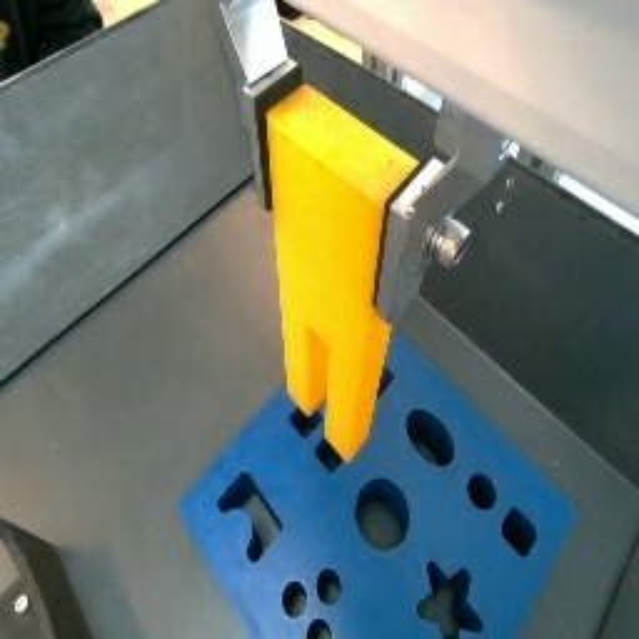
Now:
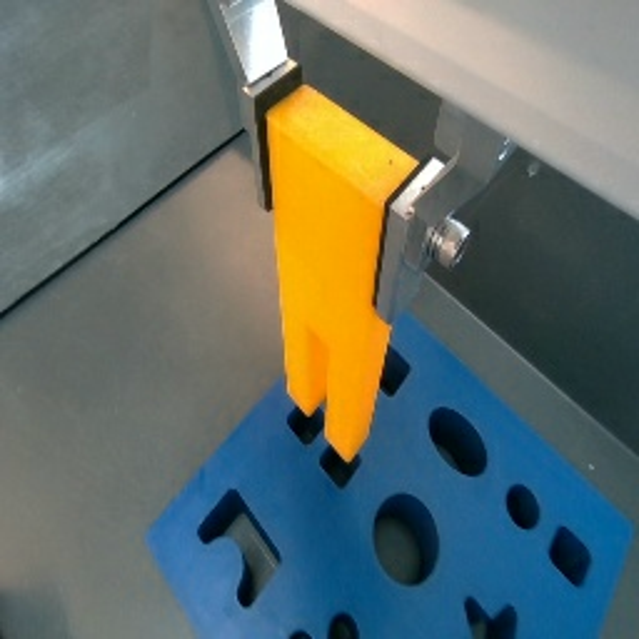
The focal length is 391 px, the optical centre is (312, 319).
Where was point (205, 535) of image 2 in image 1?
[223, 506]
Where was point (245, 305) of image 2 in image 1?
[260, 323]
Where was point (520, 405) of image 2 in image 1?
[495, 409]
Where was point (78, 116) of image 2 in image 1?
[124, 166]
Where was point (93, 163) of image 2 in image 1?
[135, 205]
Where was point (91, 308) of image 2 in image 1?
[134, 326]
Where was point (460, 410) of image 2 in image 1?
[434, 412]
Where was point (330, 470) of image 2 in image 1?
[324, 460]
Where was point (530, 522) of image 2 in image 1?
[487, 504]
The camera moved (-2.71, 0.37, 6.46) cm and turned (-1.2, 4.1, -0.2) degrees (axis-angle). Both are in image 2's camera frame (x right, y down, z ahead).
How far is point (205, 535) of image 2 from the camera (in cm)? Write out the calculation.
In image 1: (223, 506)
Lens distortion: small, but non-square pixels can throw off triangulation
Depth by eye ≈ 26.1 cm
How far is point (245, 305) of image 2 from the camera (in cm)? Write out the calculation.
In image 1: (260, 323)
Lens distortion: small
With the camera's turn undone = (260, 323) rotated by (1.2, -4.1, 0.2) degrees = (231, 315)
Shift in x = 231 − 245 = -14 px
Pixels from centre = 231 − 312 = -81 px
Depth = (focal length × move right − pixels from centre × move ahead) ÷ shift = (391 × (-2.71) − (-81) × 6.46) ÷ (-14) = (-1059.61 − (-523.26)) ÷ (-14) = -536.35 ÷ (-14) = 38.3 cm
